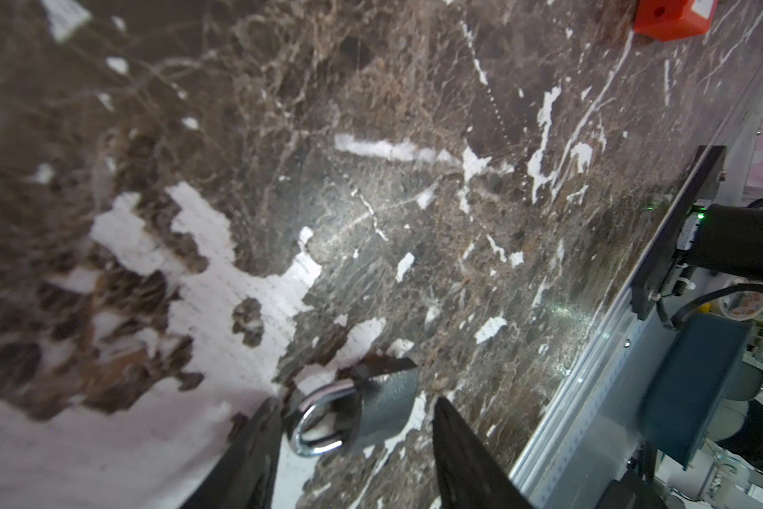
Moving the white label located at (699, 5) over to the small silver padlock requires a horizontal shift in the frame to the left.
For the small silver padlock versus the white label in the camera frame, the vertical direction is down.
